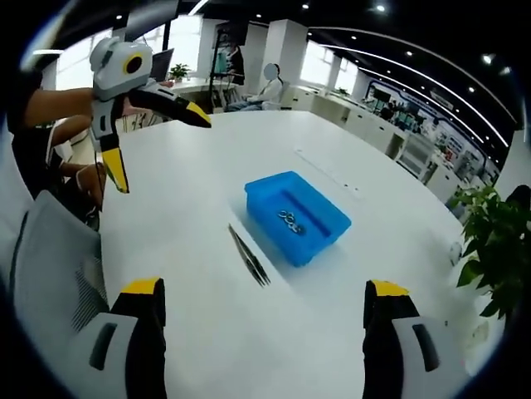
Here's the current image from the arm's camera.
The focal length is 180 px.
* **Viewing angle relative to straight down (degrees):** 48
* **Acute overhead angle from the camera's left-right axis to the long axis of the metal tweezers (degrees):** 60
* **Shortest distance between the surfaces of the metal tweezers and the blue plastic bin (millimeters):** 37
